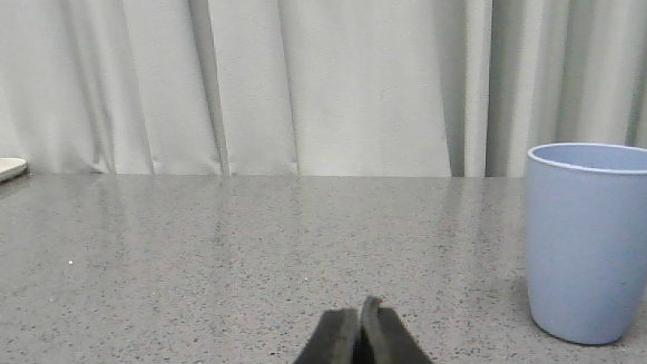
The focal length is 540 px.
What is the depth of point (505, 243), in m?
0.475
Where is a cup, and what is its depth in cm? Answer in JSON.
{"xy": [599, 198], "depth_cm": 27.5}
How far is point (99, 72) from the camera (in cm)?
66.7
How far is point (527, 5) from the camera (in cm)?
65.5
